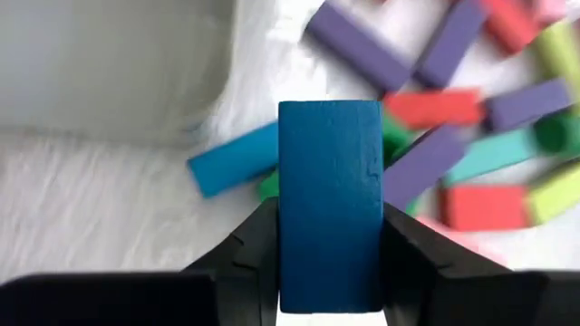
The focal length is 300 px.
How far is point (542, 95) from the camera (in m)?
0.223
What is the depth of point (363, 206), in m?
0.082
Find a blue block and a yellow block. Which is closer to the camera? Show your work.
Blue block: pixel (331, 139), depth ≈ 8.3 cm
Yellow block: pixel (555, 195), depth ≈ 21.3 cm
Compare the depths: 8.3 < 21.3
Closer: blue block
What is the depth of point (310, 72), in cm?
20.3
